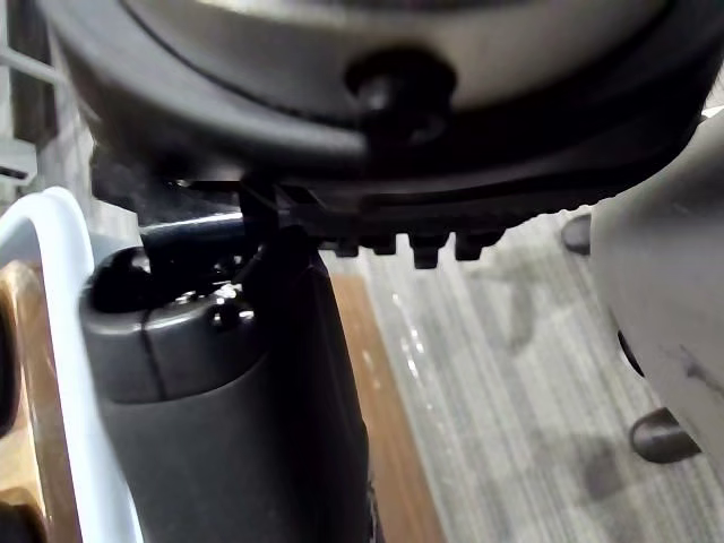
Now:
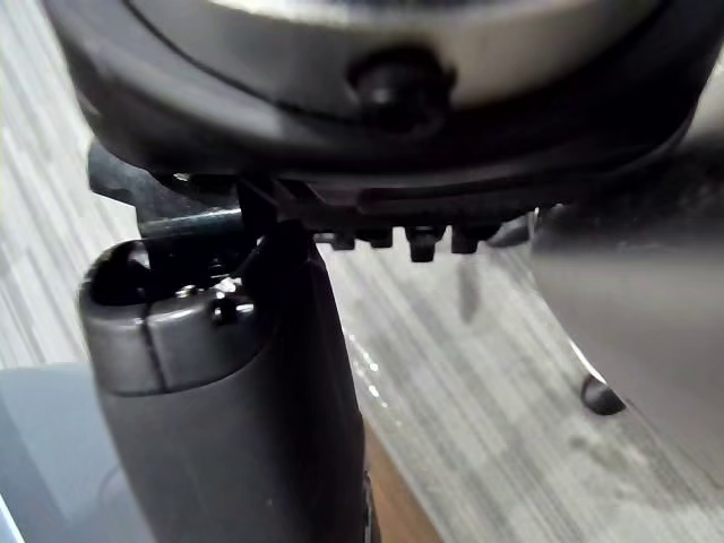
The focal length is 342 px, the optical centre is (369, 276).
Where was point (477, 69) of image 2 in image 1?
on the gripper
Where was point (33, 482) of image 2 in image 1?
hidden
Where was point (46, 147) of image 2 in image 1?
hidden
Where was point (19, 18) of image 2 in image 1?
out of view
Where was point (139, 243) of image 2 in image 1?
on the gripper
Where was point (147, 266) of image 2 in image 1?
on the gripper
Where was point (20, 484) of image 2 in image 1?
hidden
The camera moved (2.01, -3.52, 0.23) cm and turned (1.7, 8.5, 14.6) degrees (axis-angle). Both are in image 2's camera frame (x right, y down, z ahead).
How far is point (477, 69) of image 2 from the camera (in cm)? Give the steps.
In image 1: it moves with the camera, so can't triangulate
Depth ≈ 4.4 cm
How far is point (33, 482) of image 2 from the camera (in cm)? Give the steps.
In image 1: hidden, so can't triangulate
Depth ≈ 23.0 cm
